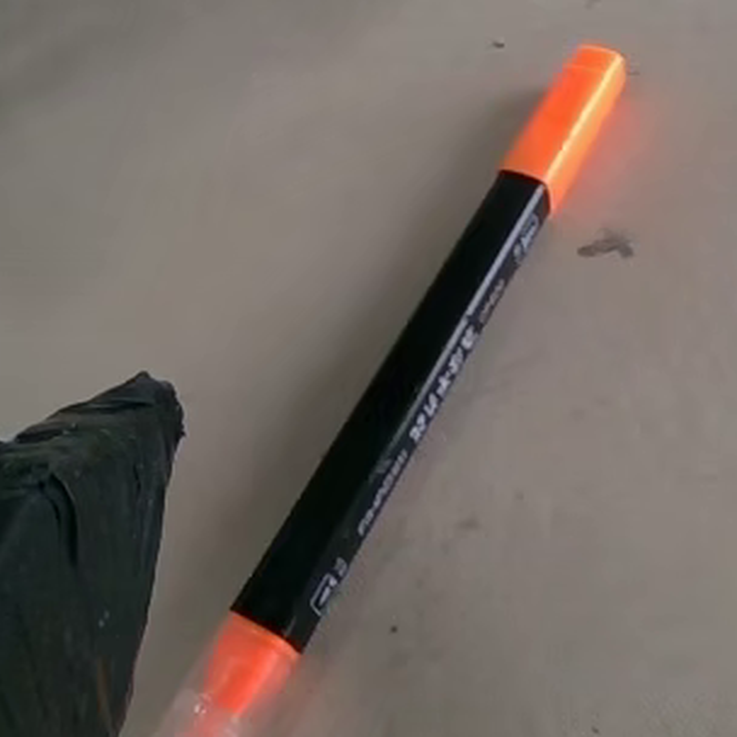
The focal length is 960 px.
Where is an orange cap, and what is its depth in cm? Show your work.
Location: (549, 151)
Edges: (541, 106), (596, 136)
Apparent size = √((596 − 541)² + (136 − 106)²) = 63 px
Actual size ≈ 1.1 cm
Distance = focal length × actual size ÷ apparent size = 960 × 1.1 ÷ 63 = 16.8 cm
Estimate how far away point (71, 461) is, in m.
0.08
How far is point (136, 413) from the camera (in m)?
0.09
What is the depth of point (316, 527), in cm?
13.4
